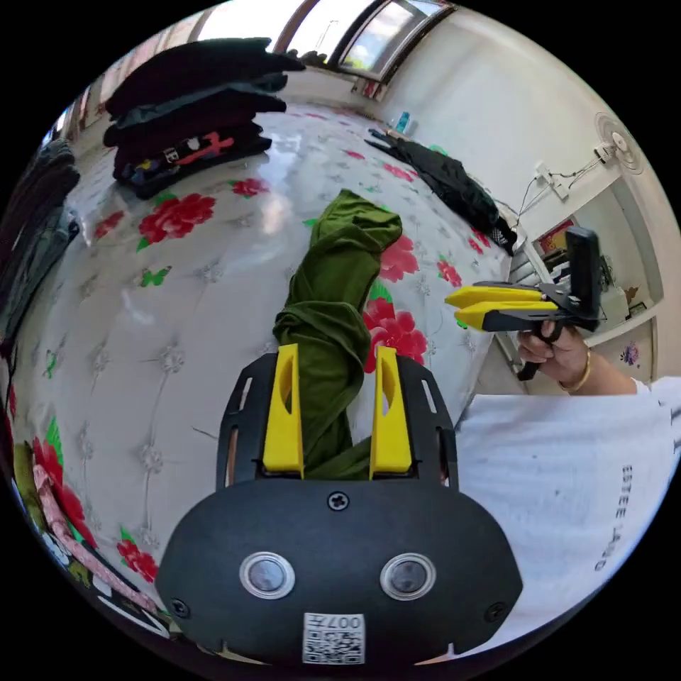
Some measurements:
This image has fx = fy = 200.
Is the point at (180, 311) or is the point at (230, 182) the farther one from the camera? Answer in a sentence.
Given the point at (180, 311) and the point at (230, 182), the farther one from the lens is the point at (230, 182).
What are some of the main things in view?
Folded clothes, a green cloth, two grippers, a floral surface, a window
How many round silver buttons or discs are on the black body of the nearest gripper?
There are two round silver discs.
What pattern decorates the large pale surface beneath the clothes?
It has red flowers with green leaves on a whitish background.
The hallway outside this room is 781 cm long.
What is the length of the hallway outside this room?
781 cm
